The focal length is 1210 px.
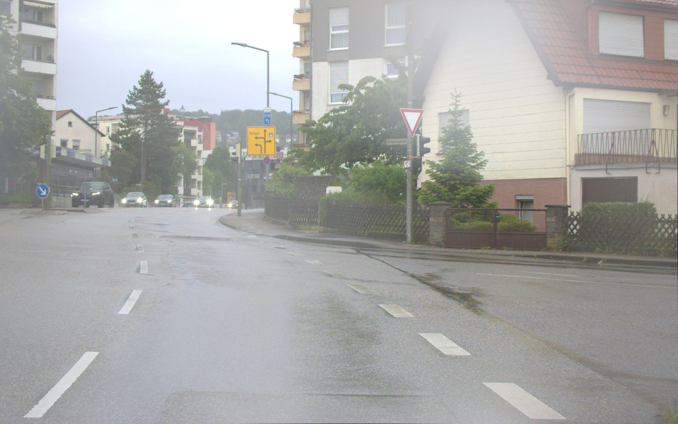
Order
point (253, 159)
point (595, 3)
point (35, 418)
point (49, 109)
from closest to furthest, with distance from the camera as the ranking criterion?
point (35, 418) → point (595, 3) → point (253, 159) → point (49, 109)

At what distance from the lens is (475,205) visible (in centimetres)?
3234

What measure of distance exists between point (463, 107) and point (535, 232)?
8.87 meters

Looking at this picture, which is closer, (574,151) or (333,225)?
(574,151)

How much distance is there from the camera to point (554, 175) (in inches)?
1314

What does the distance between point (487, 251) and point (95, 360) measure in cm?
1904

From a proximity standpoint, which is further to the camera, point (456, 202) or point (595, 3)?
point (595, 3)

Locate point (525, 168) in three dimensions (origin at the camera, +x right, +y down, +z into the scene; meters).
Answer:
(5.41, -1.13, 34.57)

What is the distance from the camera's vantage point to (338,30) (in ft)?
213

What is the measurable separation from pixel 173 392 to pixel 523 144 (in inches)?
1054

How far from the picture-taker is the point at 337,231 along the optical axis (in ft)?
116

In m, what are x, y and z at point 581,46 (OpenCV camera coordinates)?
(6.74, -4.43, 33.39)

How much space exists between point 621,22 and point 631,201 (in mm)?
6959

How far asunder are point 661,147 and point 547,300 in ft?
61.1

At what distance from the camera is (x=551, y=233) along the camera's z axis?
29124 millimetres

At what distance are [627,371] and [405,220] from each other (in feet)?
72.8

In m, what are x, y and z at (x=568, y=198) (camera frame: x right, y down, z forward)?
(6.30, -0.24, 32.84)

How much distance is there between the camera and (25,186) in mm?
79490

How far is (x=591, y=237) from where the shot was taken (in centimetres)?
2843

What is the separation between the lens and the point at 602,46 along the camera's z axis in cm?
3358

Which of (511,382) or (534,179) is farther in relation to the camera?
(534,179)

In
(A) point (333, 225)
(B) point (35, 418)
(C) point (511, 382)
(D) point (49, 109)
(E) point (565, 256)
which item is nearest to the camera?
(B) point (35, 418)

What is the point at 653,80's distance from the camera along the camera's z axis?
3375 centimetres
